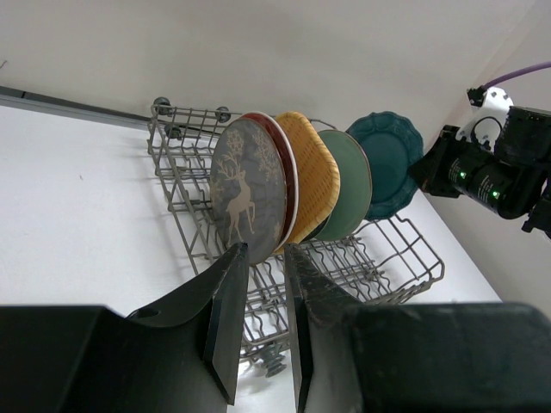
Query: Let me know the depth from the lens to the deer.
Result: 0.482 m.
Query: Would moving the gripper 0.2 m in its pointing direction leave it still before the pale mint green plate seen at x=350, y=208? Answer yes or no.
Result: Yes.
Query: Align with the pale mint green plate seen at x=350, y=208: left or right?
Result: Right.
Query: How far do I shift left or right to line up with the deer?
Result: Left 0.044 m.
